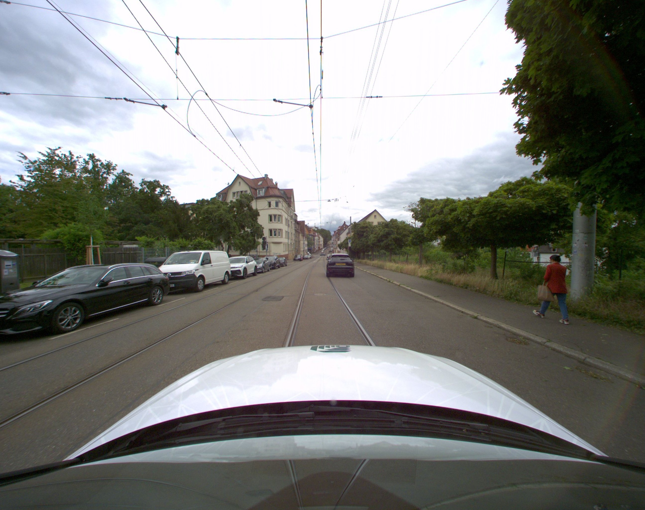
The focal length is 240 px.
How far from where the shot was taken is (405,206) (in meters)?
18.7

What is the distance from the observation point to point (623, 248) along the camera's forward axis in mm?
12202

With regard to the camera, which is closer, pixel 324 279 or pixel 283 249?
pixel 324 279

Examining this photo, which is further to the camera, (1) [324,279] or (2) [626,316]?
(1) [324,279]

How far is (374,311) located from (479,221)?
4.69 metres

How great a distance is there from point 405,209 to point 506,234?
1077 centimetres

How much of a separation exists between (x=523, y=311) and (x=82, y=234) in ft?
72.8

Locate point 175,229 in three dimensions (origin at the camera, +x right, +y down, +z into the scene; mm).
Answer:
(-22292, -3461, 35479)

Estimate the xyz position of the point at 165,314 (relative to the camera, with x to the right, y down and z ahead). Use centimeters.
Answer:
(-427, 159, 637)

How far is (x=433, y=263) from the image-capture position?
16368mm

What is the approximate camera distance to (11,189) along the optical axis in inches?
340

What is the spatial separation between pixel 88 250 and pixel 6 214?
23.0ft

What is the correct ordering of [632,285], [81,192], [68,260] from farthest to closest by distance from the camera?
[81,192] > [68,260] > [632,285]

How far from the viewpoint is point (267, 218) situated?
2183 inches

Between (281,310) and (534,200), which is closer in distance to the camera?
(281,310)

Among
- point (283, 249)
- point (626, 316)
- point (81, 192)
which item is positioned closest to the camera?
point (626, 316)

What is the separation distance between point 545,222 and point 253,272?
17215 mm

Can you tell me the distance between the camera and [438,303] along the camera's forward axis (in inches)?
317

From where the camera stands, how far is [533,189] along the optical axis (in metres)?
7.56

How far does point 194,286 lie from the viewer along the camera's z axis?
1073 cm

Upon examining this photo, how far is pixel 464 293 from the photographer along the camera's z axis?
9540mm

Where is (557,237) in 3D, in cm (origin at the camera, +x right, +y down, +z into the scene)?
(742, -50, 777)

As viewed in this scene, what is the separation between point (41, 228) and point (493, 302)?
3453cm
